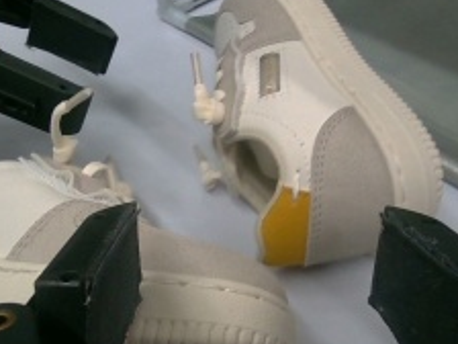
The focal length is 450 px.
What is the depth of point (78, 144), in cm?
25.9
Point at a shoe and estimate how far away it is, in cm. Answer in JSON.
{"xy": [328, 152], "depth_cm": 15.5}
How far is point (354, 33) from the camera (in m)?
0.297
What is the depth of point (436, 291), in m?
0.077
